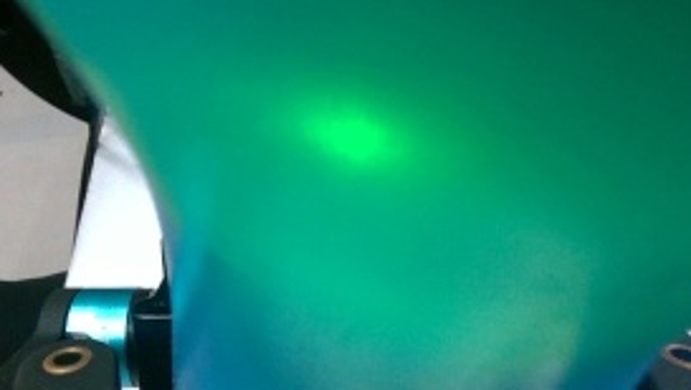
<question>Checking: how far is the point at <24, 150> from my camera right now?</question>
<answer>52.1 in</answer>
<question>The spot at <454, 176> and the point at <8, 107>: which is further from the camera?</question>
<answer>the point at <8, 107></answer>
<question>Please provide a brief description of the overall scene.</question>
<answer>A large, smooth green surface fills most of the view, with a bright glow near its upper middle and bluish tones towards the bottom. Dark mechanical parts appear in the lower corners, and pale areas are visible behind the surface on the left.</answer>
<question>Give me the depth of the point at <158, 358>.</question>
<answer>3.3 in</answer>
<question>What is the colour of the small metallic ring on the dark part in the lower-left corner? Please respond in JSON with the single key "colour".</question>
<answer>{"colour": "gold"}</answer>
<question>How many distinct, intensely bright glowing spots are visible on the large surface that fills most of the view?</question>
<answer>There is one intensely bright glowing spot on the large surface.</answer>
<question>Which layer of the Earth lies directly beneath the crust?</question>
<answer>The mantle lies directly beneath the Earth's crust.</answer>
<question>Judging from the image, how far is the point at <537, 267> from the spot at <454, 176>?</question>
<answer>0.5 in</answer>
